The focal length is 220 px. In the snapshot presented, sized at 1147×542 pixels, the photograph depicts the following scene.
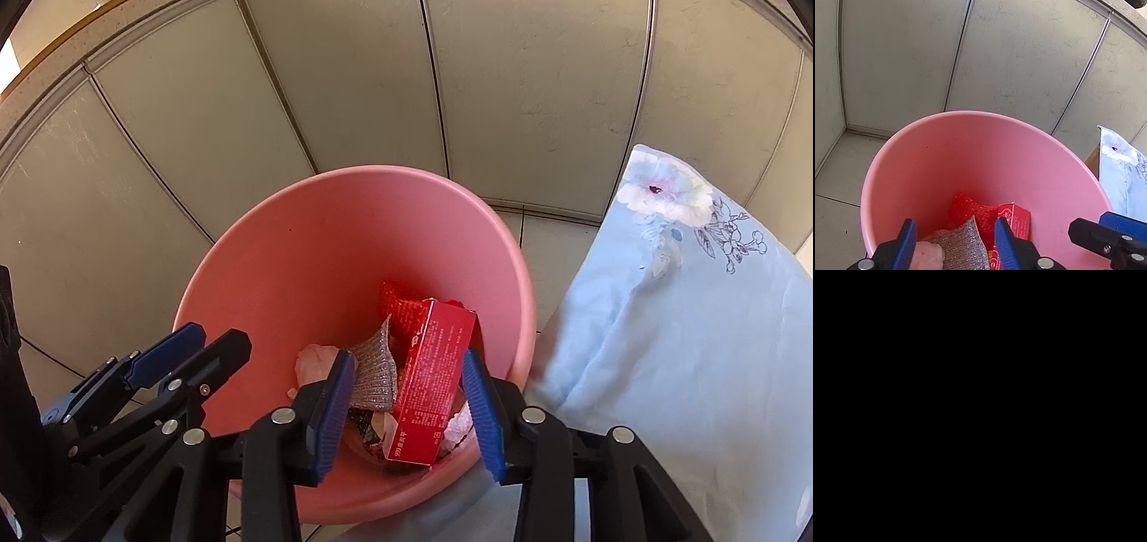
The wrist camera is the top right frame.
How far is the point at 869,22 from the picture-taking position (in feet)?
1.672

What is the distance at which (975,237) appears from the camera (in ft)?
0.790

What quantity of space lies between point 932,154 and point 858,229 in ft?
1.559

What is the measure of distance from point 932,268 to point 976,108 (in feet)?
1.837

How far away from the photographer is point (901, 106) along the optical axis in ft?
2.295

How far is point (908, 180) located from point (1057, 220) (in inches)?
7.00

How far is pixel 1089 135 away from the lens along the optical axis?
776mm

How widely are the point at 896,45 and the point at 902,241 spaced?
61.2 centimetres

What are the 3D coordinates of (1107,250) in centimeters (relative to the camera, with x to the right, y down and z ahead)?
(8.0, 6.5, 10.0)

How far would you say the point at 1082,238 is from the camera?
12.2 cm

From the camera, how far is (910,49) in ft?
1.896

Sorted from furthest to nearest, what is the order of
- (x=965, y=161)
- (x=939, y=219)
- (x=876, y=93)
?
(x=876, y=93), (x=939, y=219), (x=965, y=161)

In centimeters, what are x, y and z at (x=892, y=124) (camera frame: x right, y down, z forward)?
(-32.1, -4.6, 74.5)

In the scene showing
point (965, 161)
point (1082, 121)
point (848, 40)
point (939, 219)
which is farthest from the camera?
point (1082, 121)

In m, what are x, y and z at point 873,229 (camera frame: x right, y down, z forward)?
(-0.062, 0.053, 0.105)

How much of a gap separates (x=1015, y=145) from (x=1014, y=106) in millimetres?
476

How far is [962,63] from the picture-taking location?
61.7cm

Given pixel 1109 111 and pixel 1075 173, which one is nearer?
pixel 1075 173

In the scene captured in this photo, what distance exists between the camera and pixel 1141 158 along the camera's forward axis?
0.967ft

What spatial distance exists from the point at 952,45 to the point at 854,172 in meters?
0.520

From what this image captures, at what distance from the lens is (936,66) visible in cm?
61.8

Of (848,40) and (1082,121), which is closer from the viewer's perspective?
(848,40)

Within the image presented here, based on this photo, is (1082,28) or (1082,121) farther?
(1082,121)
